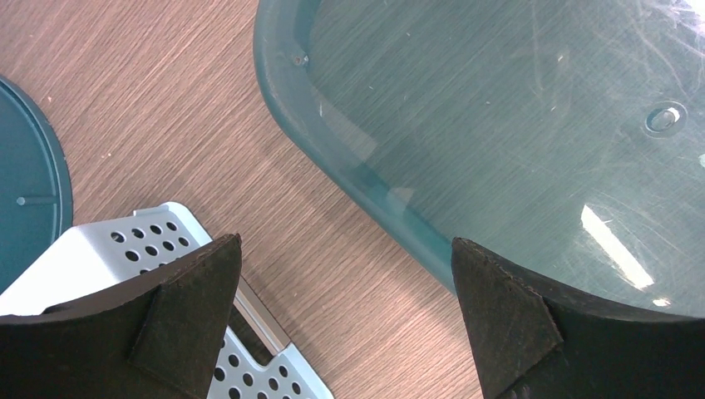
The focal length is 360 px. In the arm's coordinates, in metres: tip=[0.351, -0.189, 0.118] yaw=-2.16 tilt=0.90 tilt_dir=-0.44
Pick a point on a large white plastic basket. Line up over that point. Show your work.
Large white plastic basket: at (106, 251)
Spot straight below the gripper: (374, 228)
Offset right in the picture ≈ -0.145 m
Offset up in the picture ≈ -0.010 m
Picture right, in the arm's axes = (cos(yaw), sin(yaw)) = (cos(-2.16), sin(-2.16)) = (-0.556, -0.831)
Picture up, in the arm's axes = (-sin(yaw), cos(yaw)) = (0.831, -0.556)
Move = offset right * picture right + offset up * picture up = -0.145 * (-0.556, -0.831) + (-0.010) * (0.831, -0.556) = (0.072, 0.126) m
Goal = tip + move = (0.351, -0.189) + (0.072, 0.126) = (0.423, -0.063) m
Length of the move = sqrt(0.072^2 + 0.126^2) = 0.145 m
Lined up to begin with (within 0.02 m)? 0.145 >= 0.02, so no
